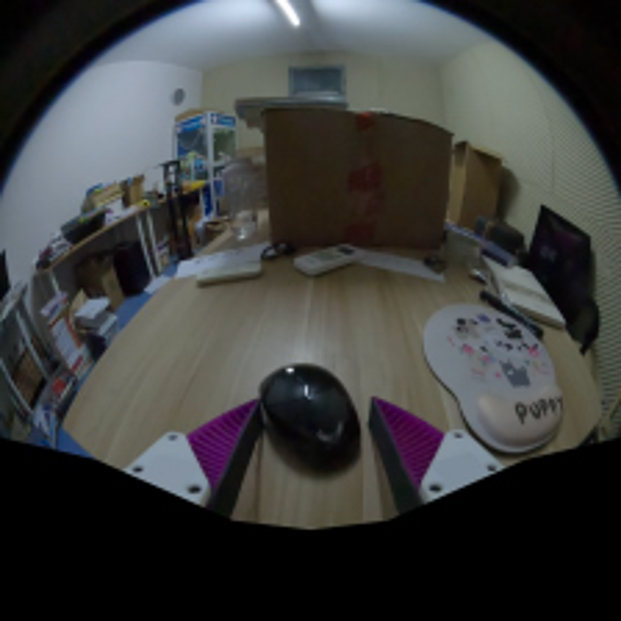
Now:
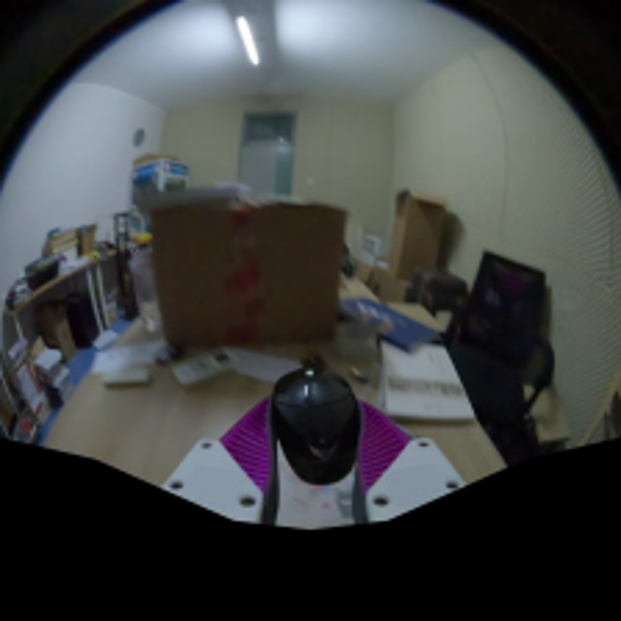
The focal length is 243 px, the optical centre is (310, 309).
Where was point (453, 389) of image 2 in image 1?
[547, 300]
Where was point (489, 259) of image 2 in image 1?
[546, 213]
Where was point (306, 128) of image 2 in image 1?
[355, 81]
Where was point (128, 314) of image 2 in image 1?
[182, 259]
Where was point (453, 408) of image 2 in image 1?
[552, 313]
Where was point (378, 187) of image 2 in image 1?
hidden
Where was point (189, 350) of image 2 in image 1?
[301, 249]
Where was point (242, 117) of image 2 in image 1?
[287, 71]
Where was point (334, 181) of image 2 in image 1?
hidden
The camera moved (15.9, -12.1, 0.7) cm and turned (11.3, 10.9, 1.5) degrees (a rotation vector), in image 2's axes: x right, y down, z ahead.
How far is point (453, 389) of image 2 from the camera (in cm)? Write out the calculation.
Match in image 1: (547, 300)
Lens distortion: too large to triangulate
Estimated depth ≈ 40.7 cm
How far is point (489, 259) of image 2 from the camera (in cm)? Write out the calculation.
Match in image 1: (546, 213)
Lens distortion: too large to triangulate
Estimated depth ≈ 105.0 cm
